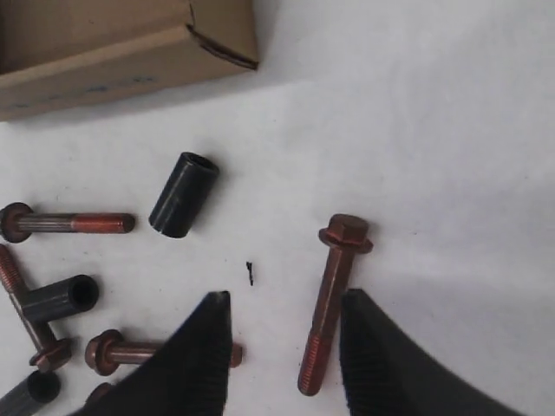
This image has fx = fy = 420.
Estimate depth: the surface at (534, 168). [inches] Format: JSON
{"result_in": 6.1}
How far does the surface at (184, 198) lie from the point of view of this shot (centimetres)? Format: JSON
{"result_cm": 18.0}
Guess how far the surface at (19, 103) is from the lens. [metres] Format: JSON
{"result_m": 0.191}
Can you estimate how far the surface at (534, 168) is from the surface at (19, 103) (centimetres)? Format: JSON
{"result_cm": 21.5}
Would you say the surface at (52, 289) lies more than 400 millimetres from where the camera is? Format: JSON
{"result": false}
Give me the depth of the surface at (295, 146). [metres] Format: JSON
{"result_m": 0.183}
